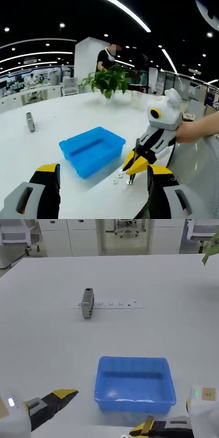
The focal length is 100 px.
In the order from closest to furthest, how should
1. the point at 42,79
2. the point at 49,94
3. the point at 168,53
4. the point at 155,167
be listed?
1. the point at 155,167
2. the point at 49,94
3. the point at 168,53
4. the point at 42,79

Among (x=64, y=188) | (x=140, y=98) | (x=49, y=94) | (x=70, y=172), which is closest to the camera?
(x=64, y=188)

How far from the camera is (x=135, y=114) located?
651mm

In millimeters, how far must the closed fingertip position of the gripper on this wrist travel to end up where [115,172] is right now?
146

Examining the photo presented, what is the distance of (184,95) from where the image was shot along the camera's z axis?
4194 millimetres

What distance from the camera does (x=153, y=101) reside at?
7.34 inches

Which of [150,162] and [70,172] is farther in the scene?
[70,172]

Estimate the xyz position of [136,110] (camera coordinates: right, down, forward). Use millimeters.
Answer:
(208, 7, 718)

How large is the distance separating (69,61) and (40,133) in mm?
5362

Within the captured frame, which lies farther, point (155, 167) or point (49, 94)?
point (49, 94)

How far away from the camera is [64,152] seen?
206 mm

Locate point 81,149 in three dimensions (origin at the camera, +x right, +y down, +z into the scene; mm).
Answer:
(-91, 129, 284)

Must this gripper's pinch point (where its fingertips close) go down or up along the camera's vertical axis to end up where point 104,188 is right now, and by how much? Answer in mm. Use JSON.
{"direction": "down", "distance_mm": 111}

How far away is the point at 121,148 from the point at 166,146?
15.1 centimetres

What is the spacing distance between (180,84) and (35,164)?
239.57 inches

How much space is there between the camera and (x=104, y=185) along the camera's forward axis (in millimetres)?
177

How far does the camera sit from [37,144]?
27.5 cm

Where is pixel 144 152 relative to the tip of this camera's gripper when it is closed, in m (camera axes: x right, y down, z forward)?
(0.082, 0.024, 0.081)

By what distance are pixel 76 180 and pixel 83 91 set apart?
2876 millimetres

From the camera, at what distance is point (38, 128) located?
379 mm

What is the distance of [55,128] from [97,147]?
0.24 meters

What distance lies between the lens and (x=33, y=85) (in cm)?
355.1

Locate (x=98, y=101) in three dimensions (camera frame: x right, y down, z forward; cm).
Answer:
(-10.3, -7.5, 89.4)

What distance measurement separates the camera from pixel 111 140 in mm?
312

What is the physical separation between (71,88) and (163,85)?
16.606 ft

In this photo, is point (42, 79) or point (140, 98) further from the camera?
point (42, 79)

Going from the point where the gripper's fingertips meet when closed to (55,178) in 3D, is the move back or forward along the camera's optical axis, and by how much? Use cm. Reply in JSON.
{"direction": "back", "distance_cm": 4.6}
